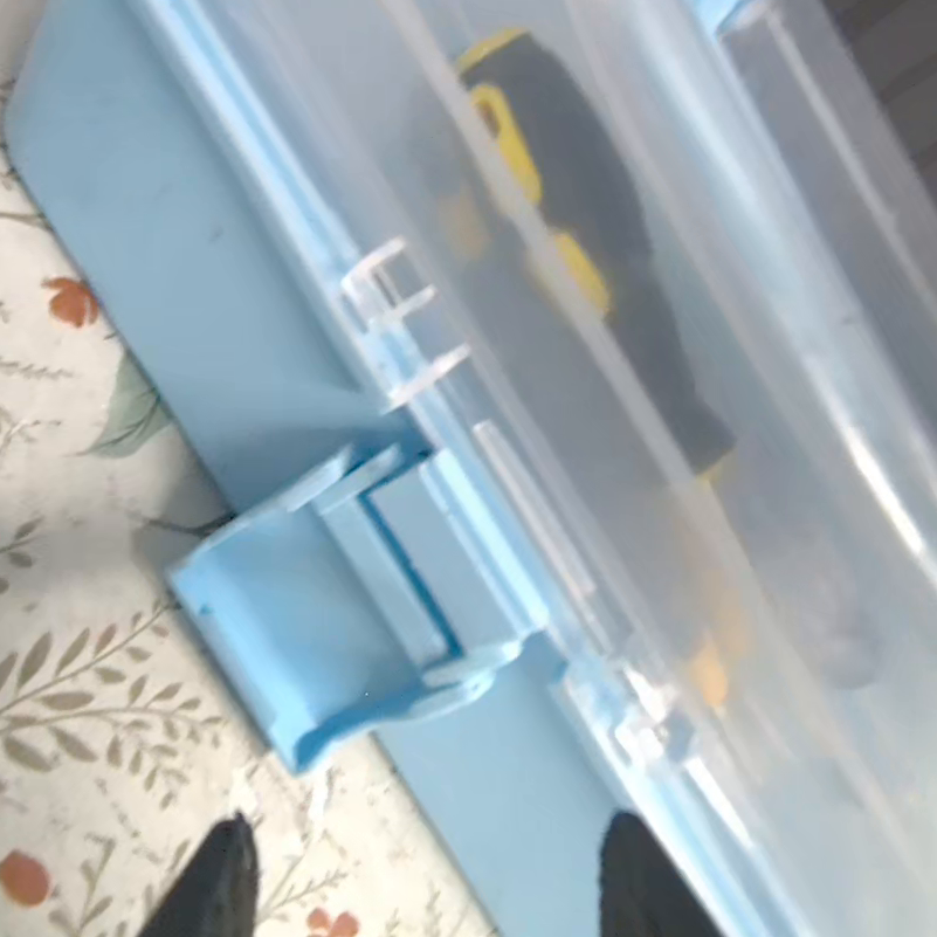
**Tell me the distance from the viewpoint to the blue latch at 364,603.**
~5.5 inches

**How wide does the blue latch at 364,603 measure?**
~1.8 inches

